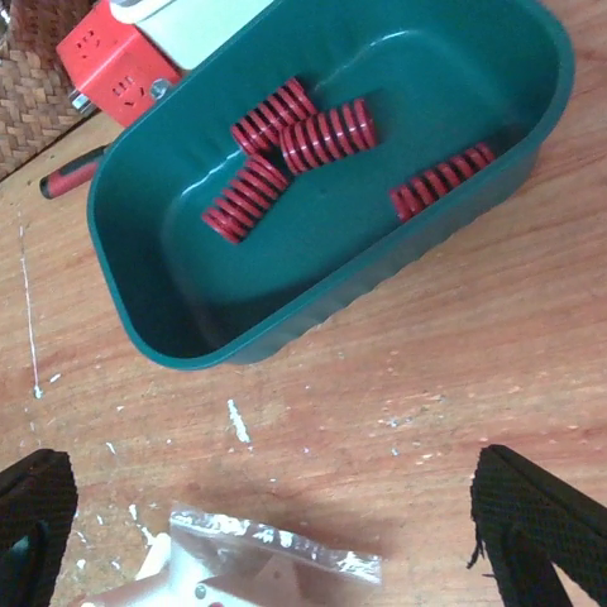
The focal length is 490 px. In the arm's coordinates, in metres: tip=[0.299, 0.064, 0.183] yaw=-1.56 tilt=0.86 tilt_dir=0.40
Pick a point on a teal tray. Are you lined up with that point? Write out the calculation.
Teal tray: at (448, 72)
Going straight down, the gripper lands at: (419, 462)
Error right in the picture ≈ 0.038 m
Error up in the picture ≈ 0.214 m
Picture right, in the arm's axes = (cos(yaw), sin(yaw)) = (cos(-1.56), sin(-1.56)) = (0.011, -1.000)
Picture up, in the arm's axes = (-sin(yaw), cos(yaw)) = (1.000, 0.011)
Move = error right * picture right + error up * picture up = 0.038 * (0.011, -1.000) + 0.214 * (1.000, 0.011) = (0.214, -0.036) m
Goal = tip + move = (0.299, 0.064) + (0.214, -0.036) = (0.513, 0.028) m
Length of the move = sqrt(0.214^2 + (-0.036)^2) = 0.217 m
Lined up (within 0.02 m)? 0.217 >= 0.02, so no
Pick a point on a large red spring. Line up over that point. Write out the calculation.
Large red spring: at (431, 183)
Going straight down, the gripper lands at: (419, 462)
Error right in the picture ≈ 0.023 m
Error up in the picture ≈ 0.132 m
Picture right, in the arm's axes = (cos(yaw), sin(yaw)) = (cos(-1.56), sin(-1.56)) = (0.011, -1.000)
Picture up, in the arm's axes = (-sin(yaw), cos(yaw)) = (1.000, 0.011)
Move = error right * picture right + error up * picture up = 0.023 * (0.011, -1.000) + 0.132 * (1.000, 0.011) = (0.132, -0.022) m
Goal = tip + move = (0.299, 0.064) + (0.132, -0.022) = (0.431, 0.042) m
Length of the move = sqrt(0.132^2 + (-0.022)^2) = 0.134 m
Already lined up (within 0.02 m)? 0.134 >= 0.02, so no
